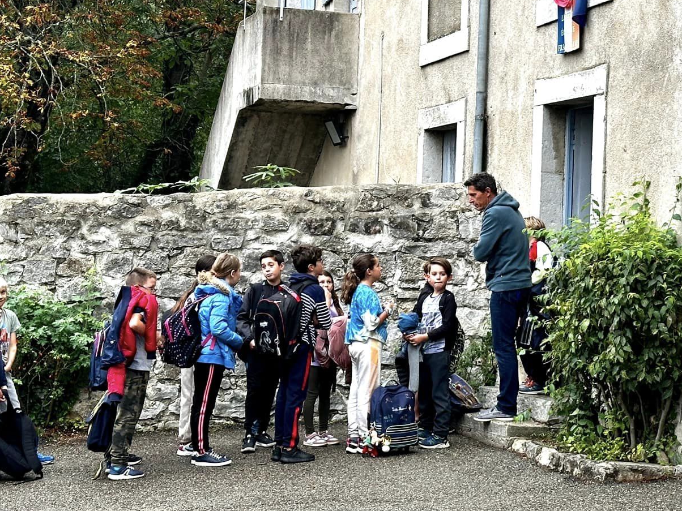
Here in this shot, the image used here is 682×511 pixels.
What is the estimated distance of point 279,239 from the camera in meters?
9.93

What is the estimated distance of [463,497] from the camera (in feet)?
23.3

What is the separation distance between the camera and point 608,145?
28.7 feet

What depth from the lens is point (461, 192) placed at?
33.5ft

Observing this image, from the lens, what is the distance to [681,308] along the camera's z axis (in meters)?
7.61

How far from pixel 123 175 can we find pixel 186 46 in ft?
8.49

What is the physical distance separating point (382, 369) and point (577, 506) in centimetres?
351

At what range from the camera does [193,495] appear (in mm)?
7474

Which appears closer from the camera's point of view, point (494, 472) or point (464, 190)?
point (494, 472)

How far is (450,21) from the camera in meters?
11.3

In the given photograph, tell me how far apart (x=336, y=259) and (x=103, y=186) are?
1256 centimetres

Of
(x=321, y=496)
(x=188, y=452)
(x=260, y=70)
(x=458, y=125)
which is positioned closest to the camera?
(x=321, y=496)

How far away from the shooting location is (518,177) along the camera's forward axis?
10.2 meters

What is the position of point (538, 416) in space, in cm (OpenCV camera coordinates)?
(142, 116, 887)

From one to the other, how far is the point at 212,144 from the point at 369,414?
7318 mm

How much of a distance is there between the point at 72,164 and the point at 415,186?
1183cm

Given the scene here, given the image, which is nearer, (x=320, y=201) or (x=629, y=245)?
(x=629, y=245)

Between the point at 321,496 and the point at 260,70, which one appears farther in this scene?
the point at 260,70

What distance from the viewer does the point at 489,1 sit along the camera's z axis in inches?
419

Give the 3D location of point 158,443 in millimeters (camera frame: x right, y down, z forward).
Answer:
(-1358, 1403, 9362)

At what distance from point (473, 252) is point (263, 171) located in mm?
5448

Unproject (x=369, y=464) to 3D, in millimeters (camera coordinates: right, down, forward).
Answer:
(191, 1381, 8203)

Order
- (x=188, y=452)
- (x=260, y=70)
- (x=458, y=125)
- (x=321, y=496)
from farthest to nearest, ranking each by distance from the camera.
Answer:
(x=260, y=70), (x=458, y=125), (x=188, y=452), (x=321, y=496)
